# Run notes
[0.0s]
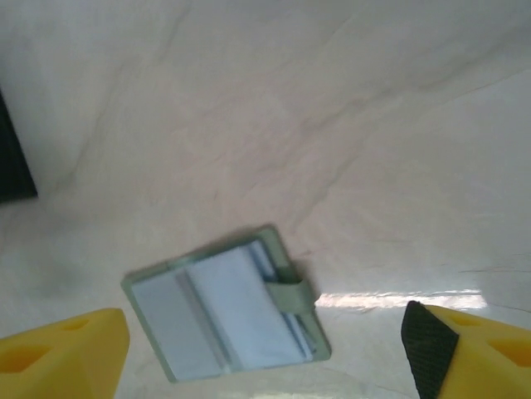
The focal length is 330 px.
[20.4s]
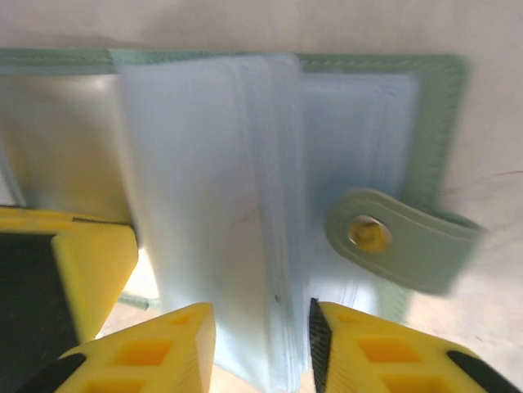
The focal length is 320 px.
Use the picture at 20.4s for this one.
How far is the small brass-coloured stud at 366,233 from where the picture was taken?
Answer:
9.0 centimeters
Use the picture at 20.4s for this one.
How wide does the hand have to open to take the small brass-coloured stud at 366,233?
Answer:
1.2 centimeters
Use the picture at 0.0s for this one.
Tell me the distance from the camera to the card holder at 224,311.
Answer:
24.4 centimeters
